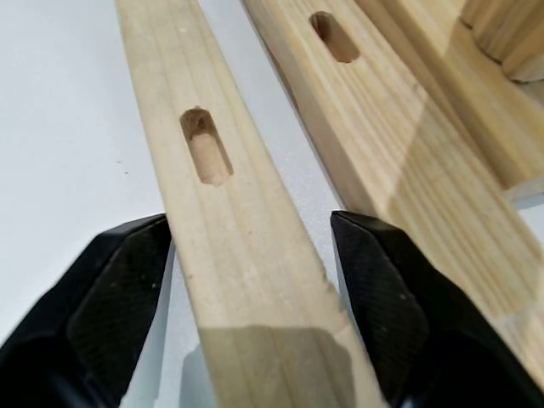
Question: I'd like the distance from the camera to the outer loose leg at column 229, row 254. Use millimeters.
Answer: About 75 mm from the camera.

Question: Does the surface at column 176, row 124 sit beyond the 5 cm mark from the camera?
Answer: yes

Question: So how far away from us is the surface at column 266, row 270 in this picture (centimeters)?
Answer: Its depth is about 7.3 cm.

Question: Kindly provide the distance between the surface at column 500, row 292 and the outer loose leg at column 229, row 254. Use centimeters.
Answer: 7.9 cm

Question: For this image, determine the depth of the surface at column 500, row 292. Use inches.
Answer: Depth: 2.9 in.

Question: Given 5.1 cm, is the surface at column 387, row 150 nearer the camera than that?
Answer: no

